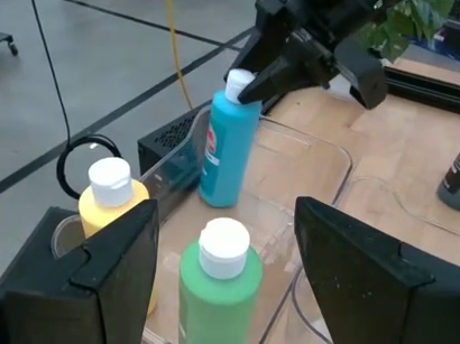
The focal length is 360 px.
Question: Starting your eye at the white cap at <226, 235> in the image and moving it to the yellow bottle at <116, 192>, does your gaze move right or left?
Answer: left

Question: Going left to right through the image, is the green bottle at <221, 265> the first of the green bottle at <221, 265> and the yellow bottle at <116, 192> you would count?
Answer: no

